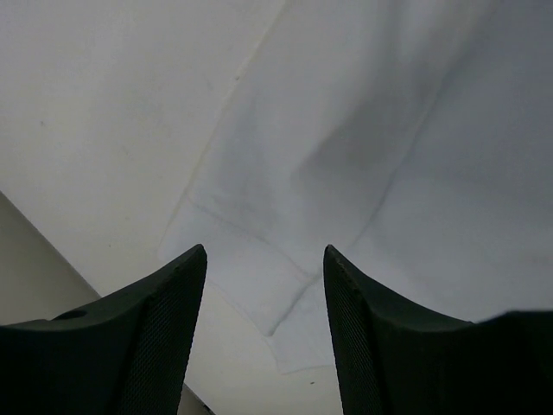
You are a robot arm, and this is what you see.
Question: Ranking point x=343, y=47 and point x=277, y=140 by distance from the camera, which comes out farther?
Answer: point x=277, y=140

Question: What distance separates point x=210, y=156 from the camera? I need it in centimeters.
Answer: 24.7 centimeters

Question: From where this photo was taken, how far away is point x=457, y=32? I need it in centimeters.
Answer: 15.2 centimeters

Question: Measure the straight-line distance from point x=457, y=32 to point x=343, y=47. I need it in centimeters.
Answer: 5.3 centimeters

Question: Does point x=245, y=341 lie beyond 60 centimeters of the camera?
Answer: no

